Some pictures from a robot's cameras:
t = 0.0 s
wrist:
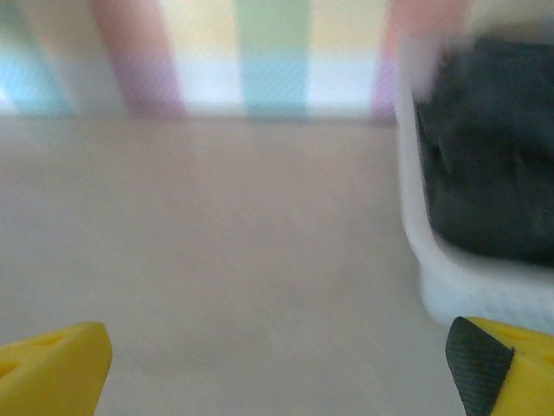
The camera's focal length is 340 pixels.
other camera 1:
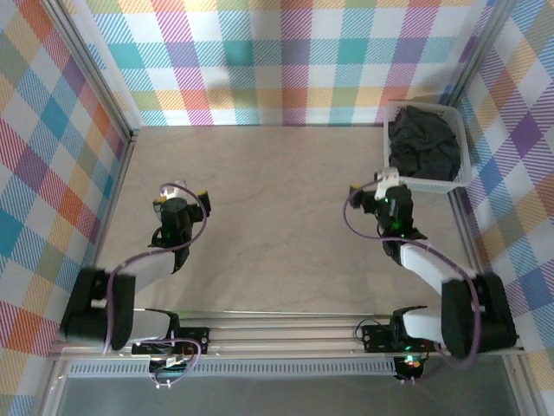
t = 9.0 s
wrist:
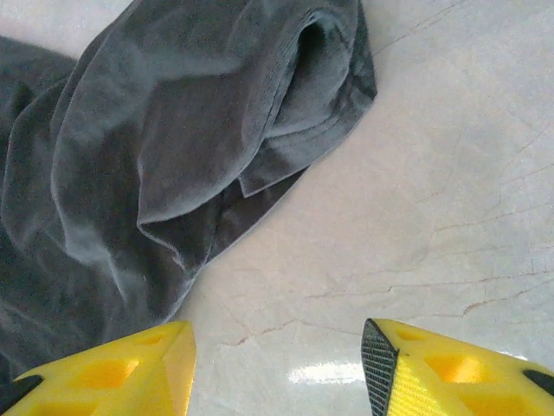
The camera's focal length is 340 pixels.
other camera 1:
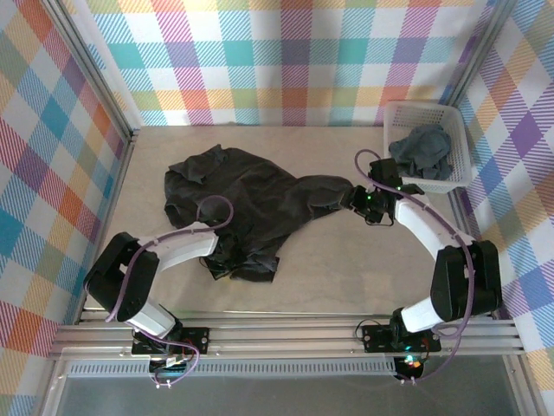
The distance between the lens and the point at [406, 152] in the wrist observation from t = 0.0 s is 227 mm.
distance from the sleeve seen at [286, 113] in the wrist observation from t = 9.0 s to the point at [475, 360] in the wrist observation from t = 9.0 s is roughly 117 mm
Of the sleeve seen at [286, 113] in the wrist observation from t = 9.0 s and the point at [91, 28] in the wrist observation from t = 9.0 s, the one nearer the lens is the sleeve seen at [286, 113] in the wrist observation from t = 9.0 s.
